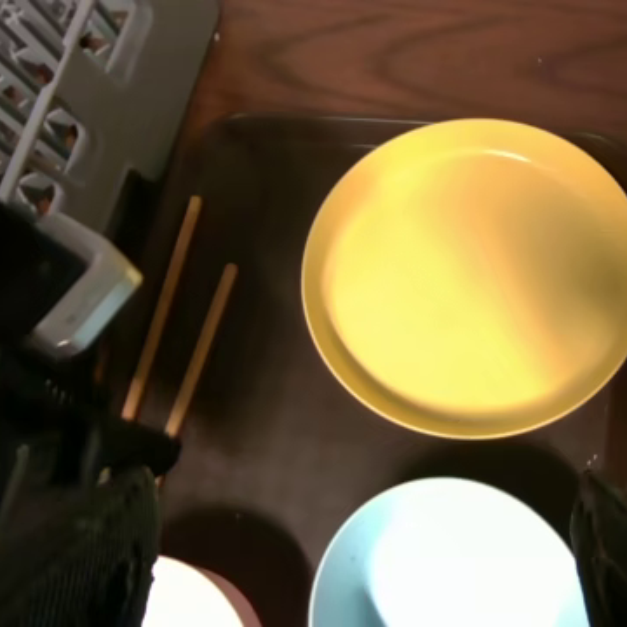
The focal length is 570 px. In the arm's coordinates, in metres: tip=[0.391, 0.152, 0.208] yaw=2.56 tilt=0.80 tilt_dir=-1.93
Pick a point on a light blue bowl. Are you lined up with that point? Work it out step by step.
Light blue bowl: pixel (446, 556)
Where the gripper would land if lowered straight down: (448, 516)
Gap right in the image ≈ -0.003 m
Gap up in the image ≈ -0.019 m
Image right, in the arm's axes = (cos(yaw), sin(yaw)) = (cos(2.56), sin(2.56)) = (-0.836, 0.549)
Image up, in the arm's axes = (-sin(yaw), cos(yaw)) = (-0.549, -0.836)
Move = gap right * image right + gap up * image up = -0.003 * (-0.836, 0.549) + (-0.019) * (-0.549, -0.836) = (0.013, 0.014) m
Goal = tip + move = (0.391, 0.152) + (0.013, 0.014) = (0.404, 0.166) m
Distance to move = sqrt(0.013^2 + 0.014^2) = 0.019 m
Lined up (within 0.02 m)? 0.019 < 0.02, so yes
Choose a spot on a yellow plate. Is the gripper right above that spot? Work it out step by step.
Yellow plate: pixel (478, 267)
Where the gripper would land if lowered straight down: (448, 516)
Gap right in the image ≈ 0.022 m
Gap up in the image ≈ 0.134 m
Image right, in the arm's axes = (cos(yaw), sin(yaw)) = (cos(2.56), sin(2.56)) = (-0.836, 0.549)
Image up, in the arm's axes = (-sin(yaw), cos(yaw)) = (-0.549, -0.836)
Move = gap right * image right + gap up * image up = 0.022 * (-0.836, 0.549) + 0.134 * (-0.549, -0.836) = (-0.092, -0.100) m
Goal = tip + move = (0.391, 0.152) + (-0.092, -0.100) = (0.299, 0.052) m
Distance to move = sqrt((-0.092)^2 + (-0.100)^2) = 0.136 m
Lined up (within 0.02 m)? 0.136 >= 0.02, so no
